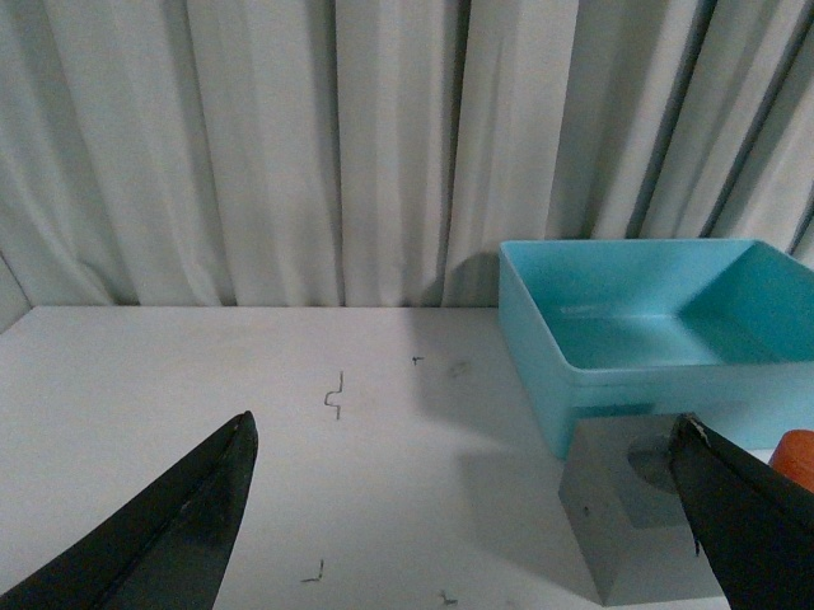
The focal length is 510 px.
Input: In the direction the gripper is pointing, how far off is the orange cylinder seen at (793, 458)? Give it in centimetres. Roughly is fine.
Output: Approx. 16 centimetres.
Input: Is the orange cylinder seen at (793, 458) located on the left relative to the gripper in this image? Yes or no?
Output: No
